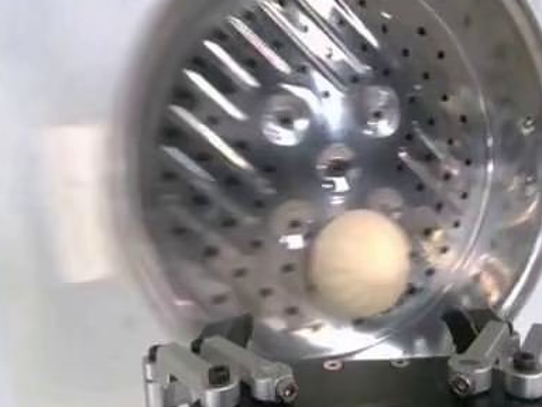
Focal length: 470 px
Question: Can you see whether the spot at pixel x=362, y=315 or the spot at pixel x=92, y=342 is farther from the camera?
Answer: The spot at pixel x=92, y=342

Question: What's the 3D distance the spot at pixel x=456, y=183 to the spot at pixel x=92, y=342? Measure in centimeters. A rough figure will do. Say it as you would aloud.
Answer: Thirty-six centimetres

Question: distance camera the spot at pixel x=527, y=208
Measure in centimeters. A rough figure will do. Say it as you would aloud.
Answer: Thirty-two centimetres

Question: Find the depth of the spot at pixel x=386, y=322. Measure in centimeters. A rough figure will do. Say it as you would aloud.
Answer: Thirty-three centimetres

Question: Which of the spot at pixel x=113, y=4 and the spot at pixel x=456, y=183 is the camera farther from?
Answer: The spot at pixel x=113, y=4

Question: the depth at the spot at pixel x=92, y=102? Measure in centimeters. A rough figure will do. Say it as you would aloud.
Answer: Forty-three centimetres

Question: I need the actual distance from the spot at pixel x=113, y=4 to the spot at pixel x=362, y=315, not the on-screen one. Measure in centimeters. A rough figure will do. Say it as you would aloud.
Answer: Thirty-four centimetres

